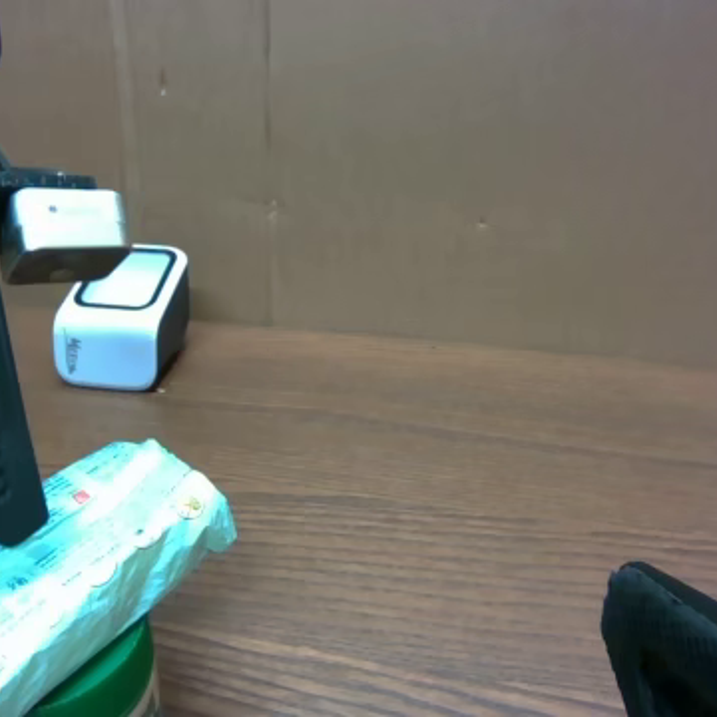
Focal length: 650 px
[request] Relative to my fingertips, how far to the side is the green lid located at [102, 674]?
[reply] left 5.8 cm
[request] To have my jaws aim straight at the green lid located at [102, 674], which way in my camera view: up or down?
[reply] down
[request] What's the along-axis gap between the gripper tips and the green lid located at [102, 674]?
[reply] 6.0 cm
